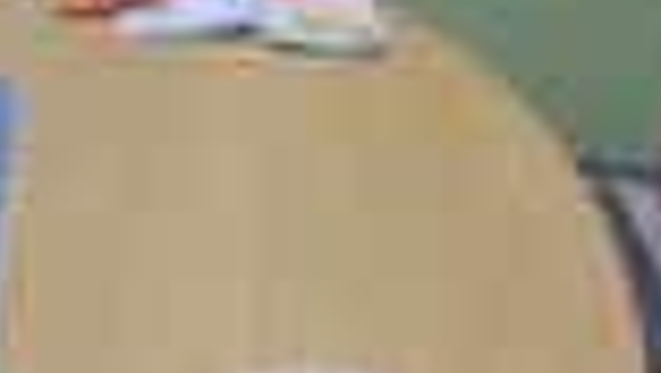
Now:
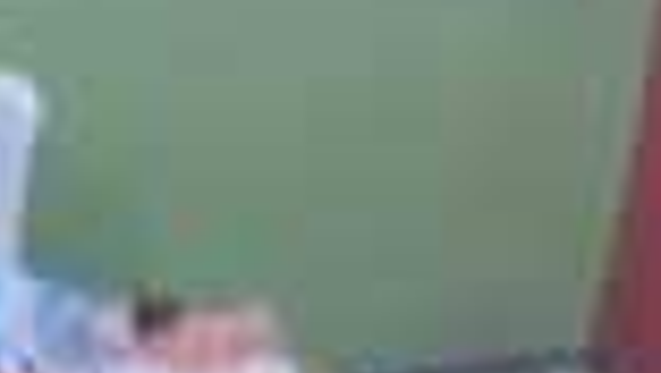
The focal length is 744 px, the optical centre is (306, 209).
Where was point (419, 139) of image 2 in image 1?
out of view
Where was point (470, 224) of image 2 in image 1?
[566, 7]
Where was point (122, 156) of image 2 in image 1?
out of view
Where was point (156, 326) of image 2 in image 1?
out of view
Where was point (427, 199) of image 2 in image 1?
out of view
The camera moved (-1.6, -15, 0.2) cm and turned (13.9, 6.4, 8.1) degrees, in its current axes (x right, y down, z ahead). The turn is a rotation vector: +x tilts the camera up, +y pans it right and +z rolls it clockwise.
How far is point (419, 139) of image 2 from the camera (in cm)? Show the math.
In image 1: out of view, so can't triangulate
Estimated depth ≈ 146.6 cm
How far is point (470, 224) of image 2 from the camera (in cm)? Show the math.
In image 1: (566, 7)
Lens distortion: too large to triangulate
Estimated depth ≈ 157.7 cm
